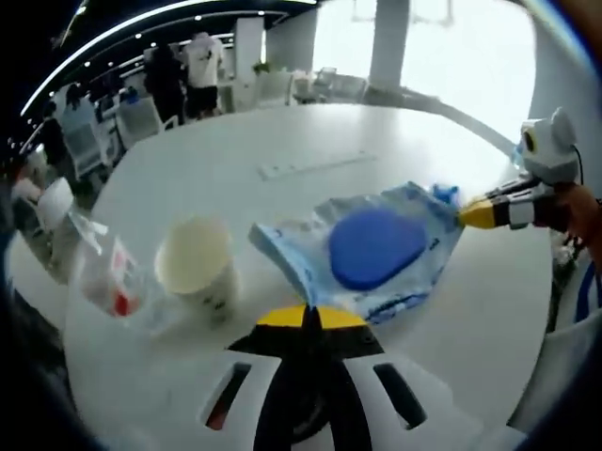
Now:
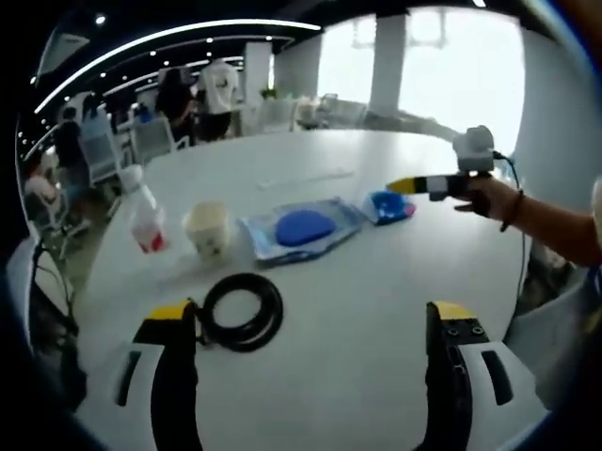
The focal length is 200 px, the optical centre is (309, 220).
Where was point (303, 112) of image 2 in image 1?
[299, 86]
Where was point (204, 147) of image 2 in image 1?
[194, 127]
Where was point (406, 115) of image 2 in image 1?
[409, 91]
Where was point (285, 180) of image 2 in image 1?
[297, 167]
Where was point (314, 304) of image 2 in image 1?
hidden
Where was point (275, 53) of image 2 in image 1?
[267, 28]
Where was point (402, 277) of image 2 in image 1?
[459, 306]
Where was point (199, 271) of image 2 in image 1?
[195, 322]
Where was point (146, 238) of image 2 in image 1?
[105, 301]
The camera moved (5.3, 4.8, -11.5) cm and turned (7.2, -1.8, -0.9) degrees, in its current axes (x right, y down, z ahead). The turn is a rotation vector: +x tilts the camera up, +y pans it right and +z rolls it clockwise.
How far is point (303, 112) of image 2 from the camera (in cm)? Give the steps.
Match in image 1: (299, 86)
Lens distortion: too large to triangulate
Estimated depth ~ 294.5 cm
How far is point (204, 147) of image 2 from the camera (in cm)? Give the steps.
Match in image 1: (194, 127)
Lens distortion: too large to triangulate
Estimated depth ~ 79.8 cm
